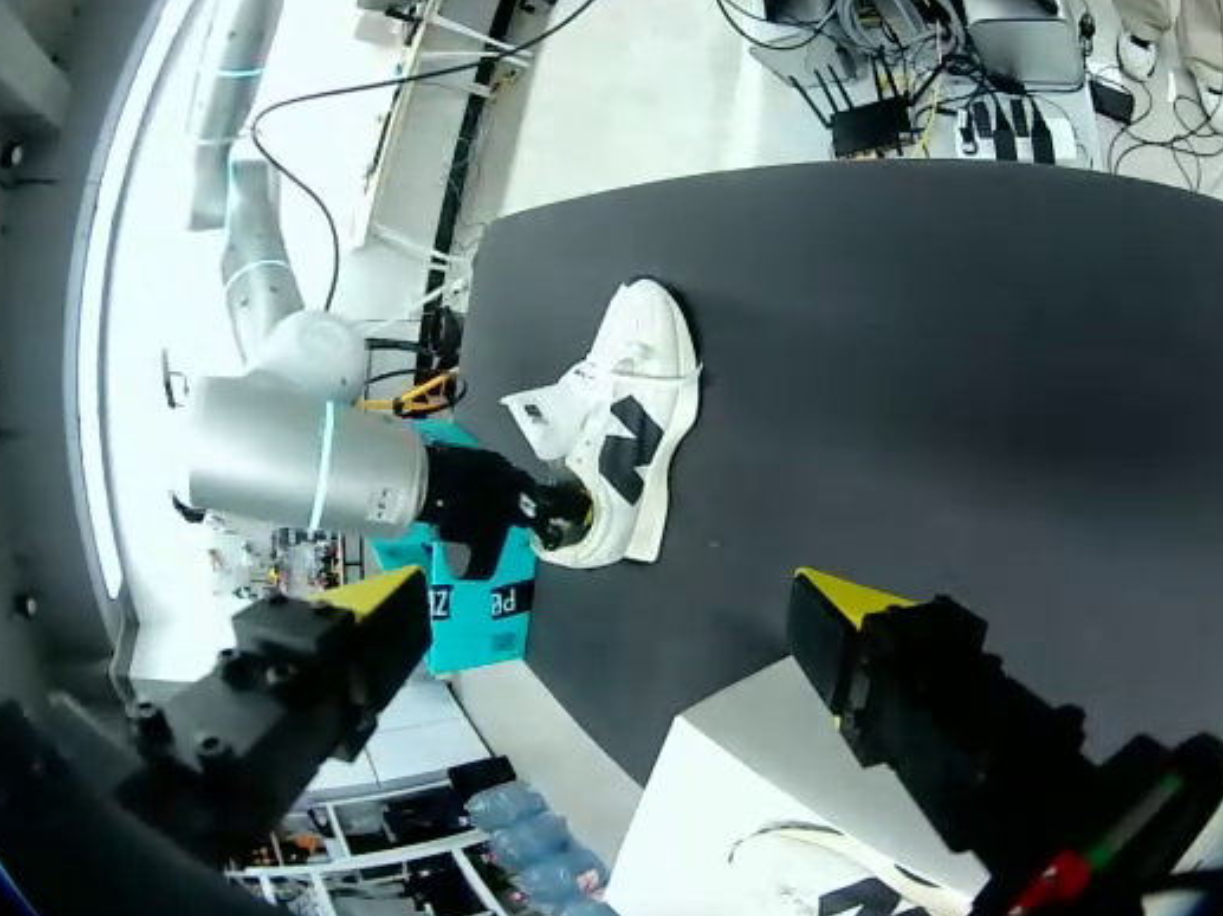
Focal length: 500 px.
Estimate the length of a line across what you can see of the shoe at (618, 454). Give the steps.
Real size ≈ 22.5 cm
Opposite edges: (592, 347), (644, 561)
Size in the image = sqrt((644 - 592)^2 + (561 - 347)^2) = 220 px
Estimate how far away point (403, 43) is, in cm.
254.9
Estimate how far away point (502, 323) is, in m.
0.807
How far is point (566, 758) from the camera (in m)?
1.918
